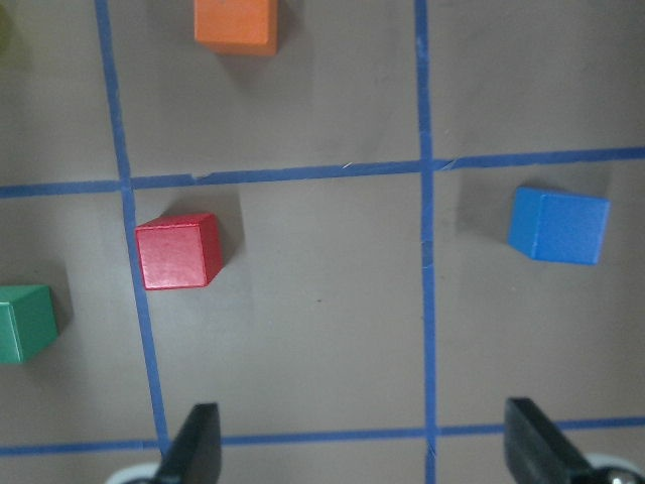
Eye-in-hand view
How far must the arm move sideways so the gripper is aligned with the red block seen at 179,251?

Left by 118 mm

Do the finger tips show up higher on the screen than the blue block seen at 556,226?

Nope

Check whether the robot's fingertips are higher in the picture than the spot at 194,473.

Yep

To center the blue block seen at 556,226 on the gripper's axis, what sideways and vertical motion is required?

Right by 153 mm; up by 49 mm

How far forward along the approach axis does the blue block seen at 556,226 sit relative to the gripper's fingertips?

180 mm

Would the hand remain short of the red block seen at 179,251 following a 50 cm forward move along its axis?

Nope

